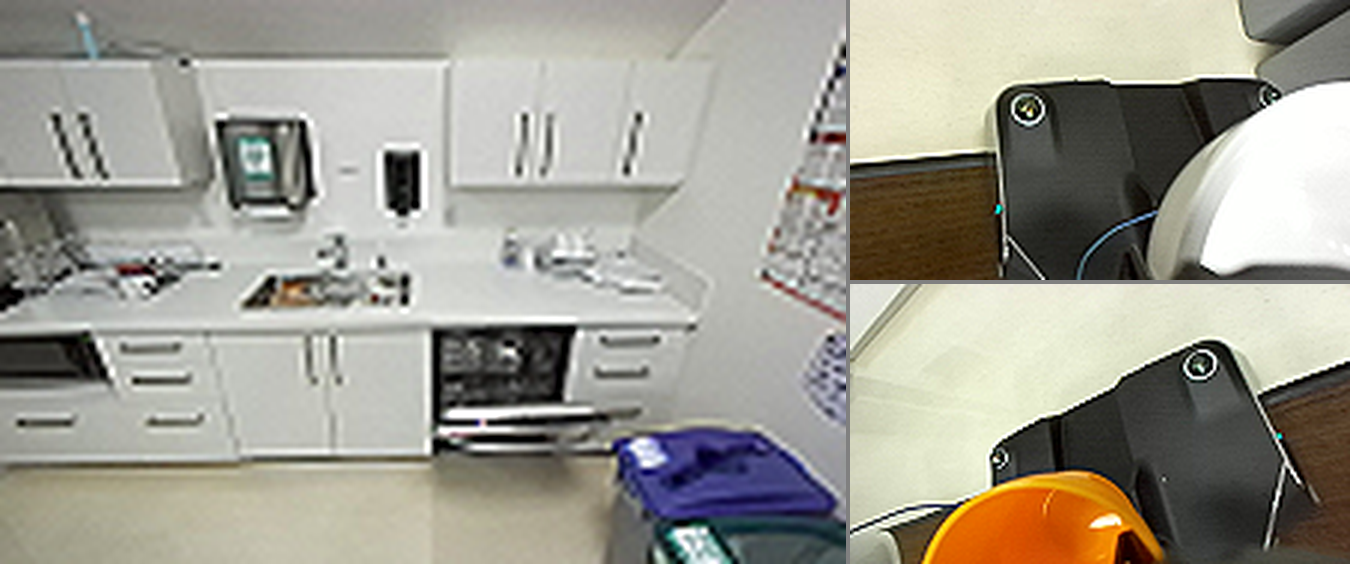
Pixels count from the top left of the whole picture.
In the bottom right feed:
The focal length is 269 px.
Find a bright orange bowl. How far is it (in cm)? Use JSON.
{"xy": [1045, 523], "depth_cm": 16.0}
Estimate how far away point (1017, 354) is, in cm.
101.5
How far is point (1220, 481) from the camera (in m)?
0.411
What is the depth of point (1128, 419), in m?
0.522
